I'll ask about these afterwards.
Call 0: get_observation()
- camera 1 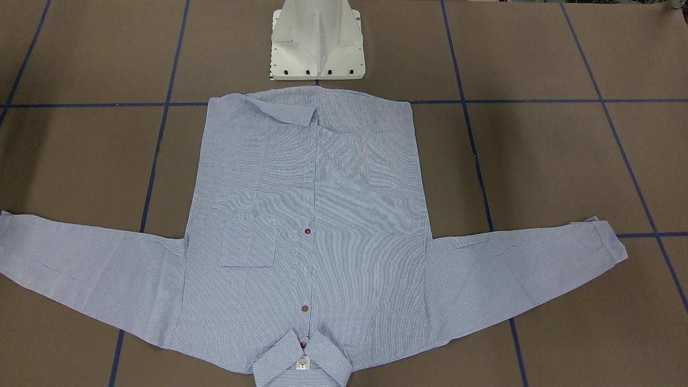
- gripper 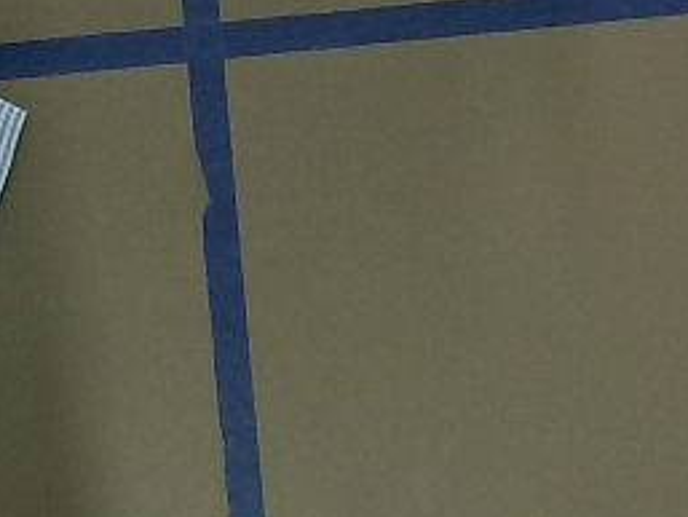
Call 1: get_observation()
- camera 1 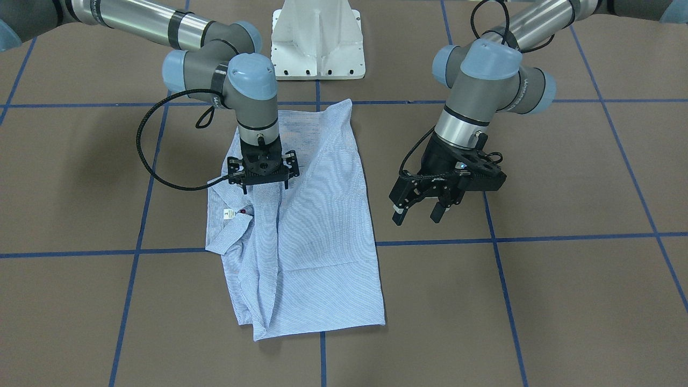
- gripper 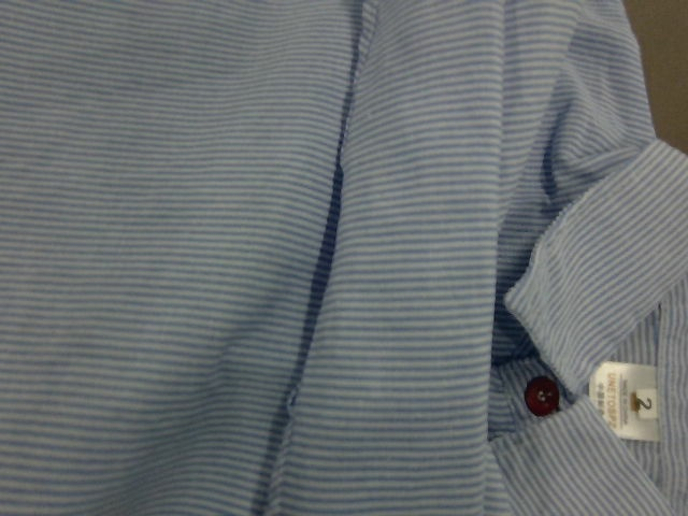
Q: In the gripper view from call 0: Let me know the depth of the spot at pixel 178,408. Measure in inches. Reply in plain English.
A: Measured from the camera, the spot at pixel 178,408 is 13.3 inches away.
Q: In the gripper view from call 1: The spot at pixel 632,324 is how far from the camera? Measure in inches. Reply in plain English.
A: The spot at pixel 632,324 is at a depth of 6.6 inches.
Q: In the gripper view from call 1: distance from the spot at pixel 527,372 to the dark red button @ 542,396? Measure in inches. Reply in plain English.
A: The actual distance between the spot at pixel 527,372 and the dark red button @ 542,396 is close to 0.3 inches.
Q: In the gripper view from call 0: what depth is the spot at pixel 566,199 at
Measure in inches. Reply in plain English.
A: The spot at pixel 566,199 sits 13.4 inches from the camera.
